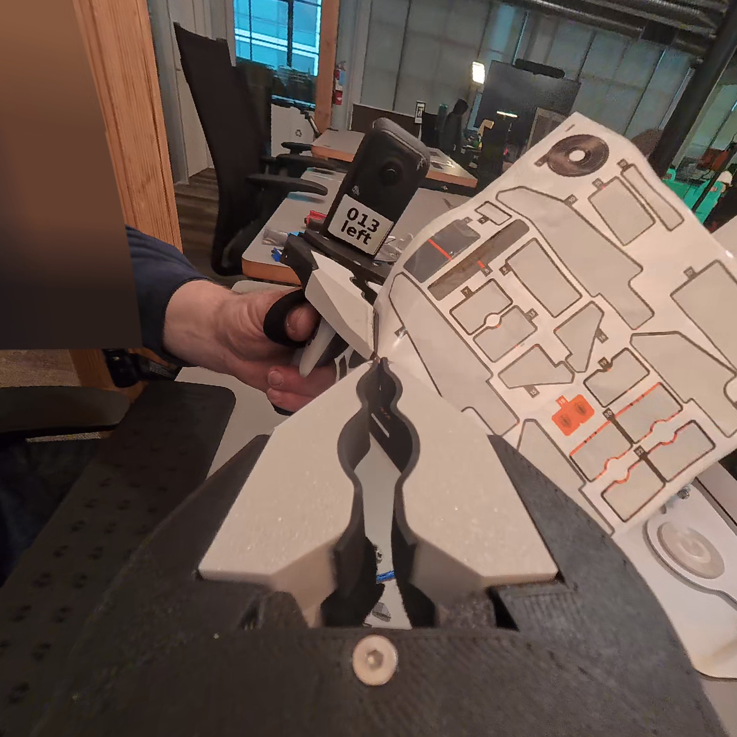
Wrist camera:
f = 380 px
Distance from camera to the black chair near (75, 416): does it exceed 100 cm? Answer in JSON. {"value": false}
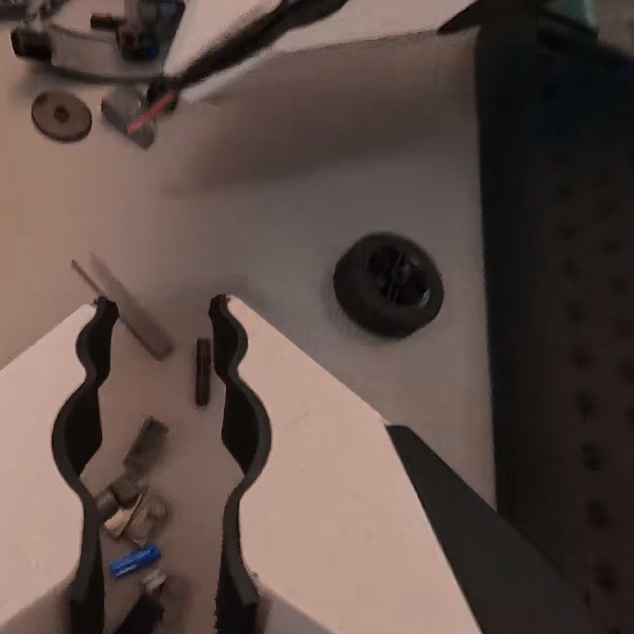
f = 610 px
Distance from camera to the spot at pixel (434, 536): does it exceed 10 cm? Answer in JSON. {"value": false}
